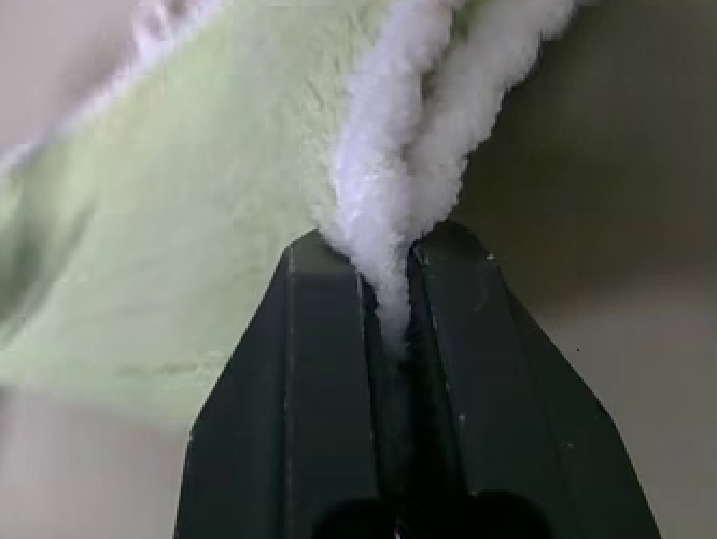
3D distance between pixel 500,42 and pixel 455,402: 49 mm.
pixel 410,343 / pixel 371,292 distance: 6 mm.
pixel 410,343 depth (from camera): 76 mm.
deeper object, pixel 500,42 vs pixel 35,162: Pixel 35,162.
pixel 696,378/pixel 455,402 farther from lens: Pixel 696,378.
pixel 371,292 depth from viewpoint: 78 mm.
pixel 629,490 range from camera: 66 mm.
